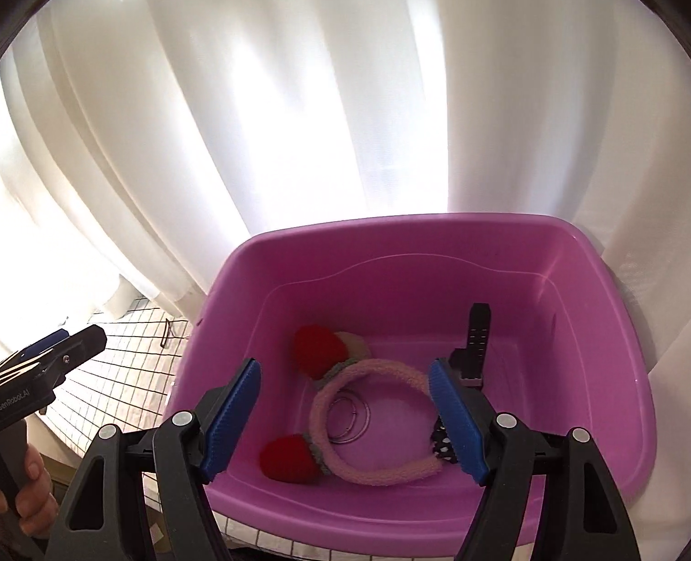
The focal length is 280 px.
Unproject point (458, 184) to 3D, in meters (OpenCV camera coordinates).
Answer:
(0.105, -0.091, 0.237)

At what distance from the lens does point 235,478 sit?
0.184 meters

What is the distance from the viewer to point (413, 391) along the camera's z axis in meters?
0.323

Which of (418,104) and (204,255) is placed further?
(204,255)

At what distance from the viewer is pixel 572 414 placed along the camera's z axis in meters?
0.178

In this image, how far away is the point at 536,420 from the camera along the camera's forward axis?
0.801 ft

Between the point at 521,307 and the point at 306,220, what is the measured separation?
29.0 centimetres

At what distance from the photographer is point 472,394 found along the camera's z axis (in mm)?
84

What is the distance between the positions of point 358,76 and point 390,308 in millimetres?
250

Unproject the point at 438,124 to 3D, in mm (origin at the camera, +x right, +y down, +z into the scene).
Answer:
(82, -139, 212)

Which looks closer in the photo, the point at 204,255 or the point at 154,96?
the point at 154,96

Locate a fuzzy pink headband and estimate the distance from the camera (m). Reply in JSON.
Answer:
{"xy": [365, 369], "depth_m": 0.300}

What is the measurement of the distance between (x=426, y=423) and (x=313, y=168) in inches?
12.77

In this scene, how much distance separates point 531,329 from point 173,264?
53.6 centimetres

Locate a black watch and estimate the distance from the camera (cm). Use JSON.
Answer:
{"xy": [476, 346], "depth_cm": 24.6}

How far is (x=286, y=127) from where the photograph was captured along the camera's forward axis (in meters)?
0.267

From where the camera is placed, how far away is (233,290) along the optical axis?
0.860 ft

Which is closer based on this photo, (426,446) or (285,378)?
(426,446)

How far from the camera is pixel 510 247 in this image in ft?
0.799
